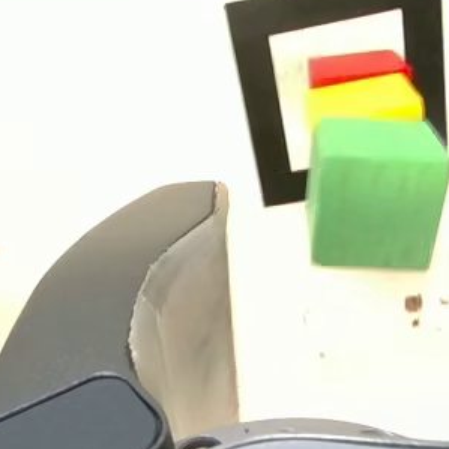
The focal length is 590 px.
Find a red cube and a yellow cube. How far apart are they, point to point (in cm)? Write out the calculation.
Red cube: pixel (356, 69), depth ≈ 25.3 cm
Yellow cube: pixel (364, 101), depth ≈ 22.1 cm
Gap in the image plane ≈ 2.2 cm
Depth gap = 25.3 − 22.1 = 3.2 cm
Straight-line distance = √(gap in the image plane² + depth gap²) = √(2.2² + 3.2²) = 3.9 cm
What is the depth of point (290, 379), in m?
0.379
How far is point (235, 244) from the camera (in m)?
0.334
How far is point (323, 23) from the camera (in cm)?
27.2
